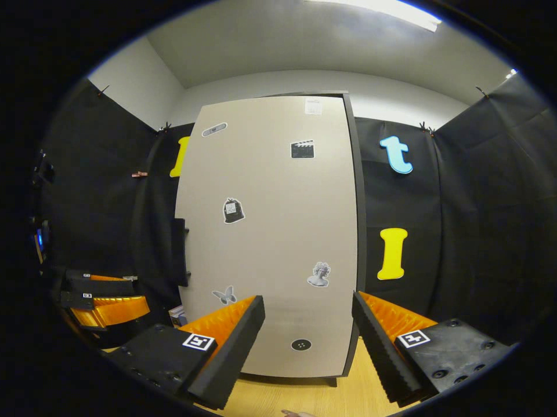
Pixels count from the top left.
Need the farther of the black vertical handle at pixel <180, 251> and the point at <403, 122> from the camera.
The point at <403, 122>
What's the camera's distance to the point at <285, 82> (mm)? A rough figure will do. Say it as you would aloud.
One thousand forty-nine millimetres
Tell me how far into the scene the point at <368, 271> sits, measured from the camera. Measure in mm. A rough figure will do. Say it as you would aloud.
Seven hundred thirteen millimetres
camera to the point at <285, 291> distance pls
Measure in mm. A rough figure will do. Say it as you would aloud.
Two hundred seventy-two millimetres
